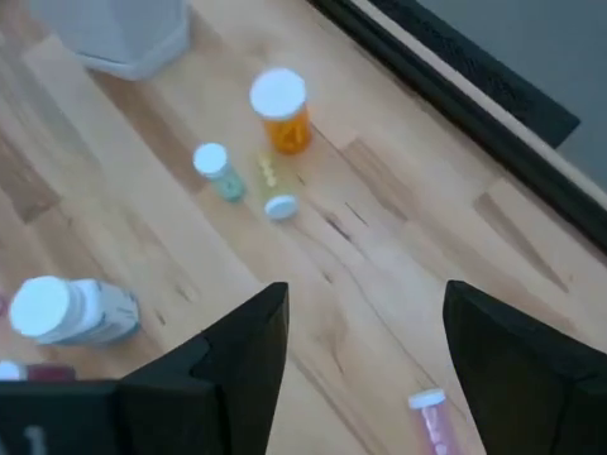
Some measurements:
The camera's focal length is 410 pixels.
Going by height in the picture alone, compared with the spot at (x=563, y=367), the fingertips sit higher.
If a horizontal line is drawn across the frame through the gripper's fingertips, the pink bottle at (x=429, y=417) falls below it.
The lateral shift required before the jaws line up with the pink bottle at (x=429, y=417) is 0.062 metres to the right.
